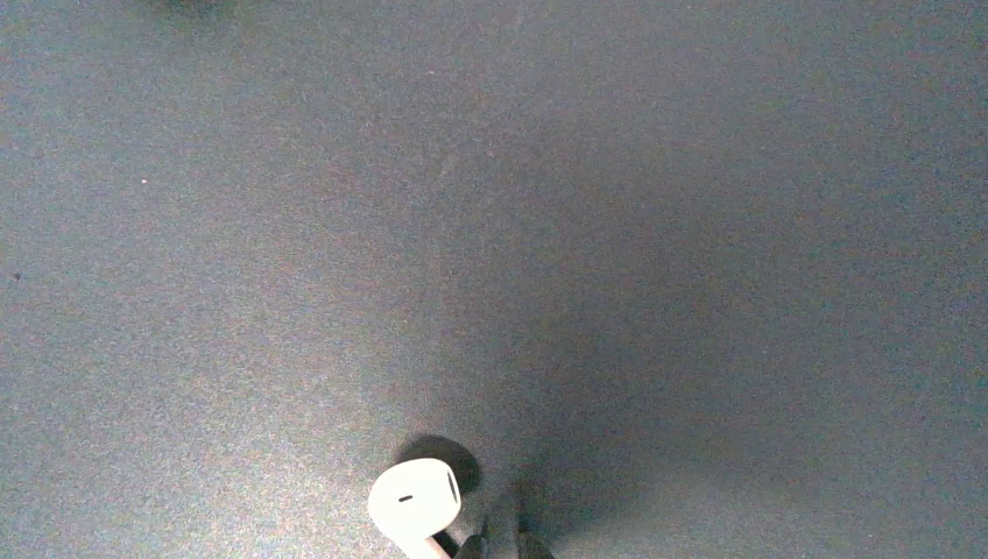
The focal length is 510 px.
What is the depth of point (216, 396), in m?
0.114
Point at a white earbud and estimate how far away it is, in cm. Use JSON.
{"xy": [413, 503], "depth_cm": 10.7}
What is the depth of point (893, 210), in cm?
10.2
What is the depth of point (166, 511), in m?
0.116
